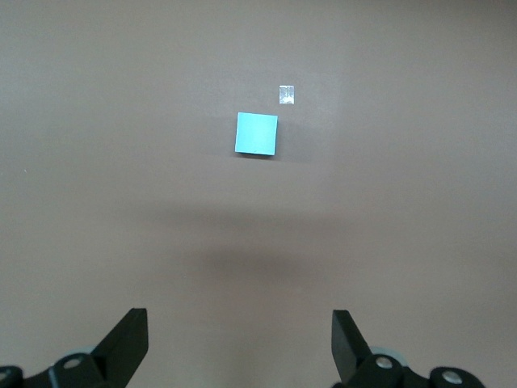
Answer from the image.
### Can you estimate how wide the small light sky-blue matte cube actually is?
2.4 in

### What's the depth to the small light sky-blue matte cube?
19.4 in

